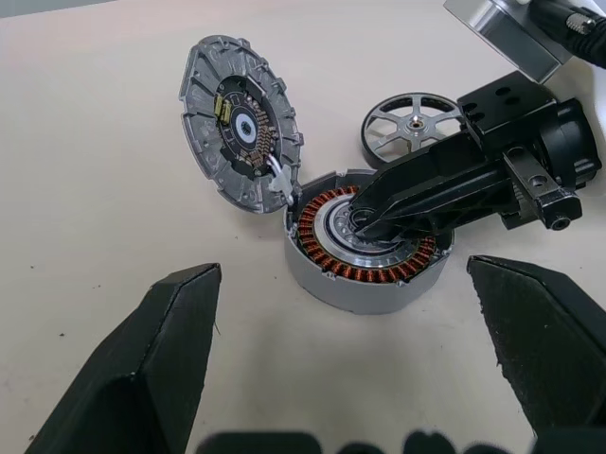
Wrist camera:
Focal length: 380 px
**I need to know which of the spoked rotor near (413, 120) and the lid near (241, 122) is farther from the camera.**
the spoked rotor

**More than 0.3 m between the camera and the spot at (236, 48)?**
no

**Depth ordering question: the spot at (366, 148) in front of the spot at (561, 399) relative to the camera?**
no

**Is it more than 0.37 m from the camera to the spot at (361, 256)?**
no

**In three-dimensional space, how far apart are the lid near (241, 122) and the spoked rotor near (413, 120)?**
0.130 m

